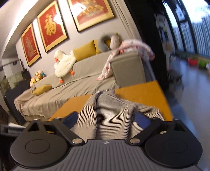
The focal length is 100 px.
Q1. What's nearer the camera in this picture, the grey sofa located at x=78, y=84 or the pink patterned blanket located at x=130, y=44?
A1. The pink patterned blanket

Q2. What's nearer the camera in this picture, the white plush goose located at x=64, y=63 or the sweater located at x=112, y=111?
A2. The sweater

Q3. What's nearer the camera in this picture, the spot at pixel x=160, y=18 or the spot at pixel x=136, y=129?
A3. The spot at pixel x=136, y=129

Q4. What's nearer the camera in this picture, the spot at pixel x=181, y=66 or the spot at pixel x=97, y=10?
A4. The spot at pixel x=97, y=10

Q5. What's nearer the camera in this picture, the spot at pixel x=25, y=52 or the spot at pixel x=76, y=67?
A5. The spot at pixel x=76, y=67

